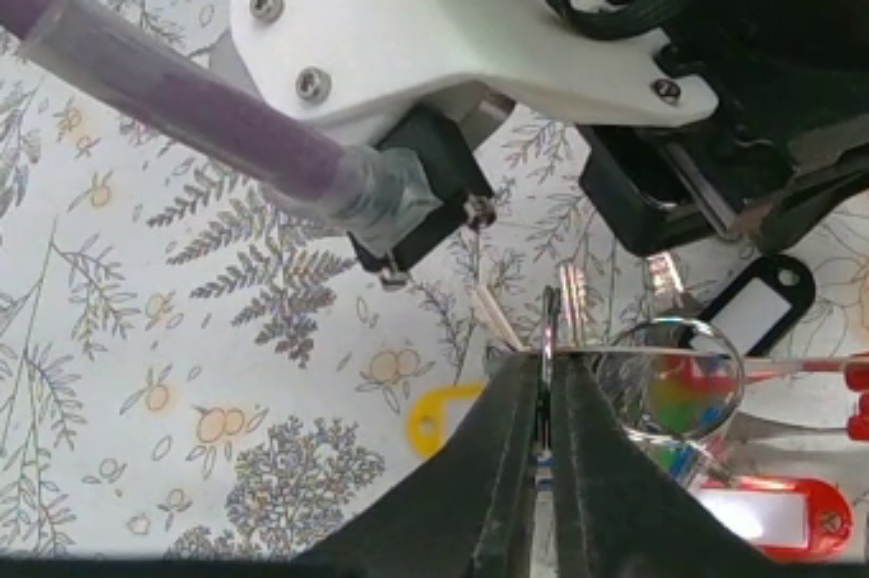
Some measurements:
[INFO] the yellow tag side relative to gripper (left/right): Left
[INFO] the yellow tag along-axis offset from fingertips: 3.0 inches
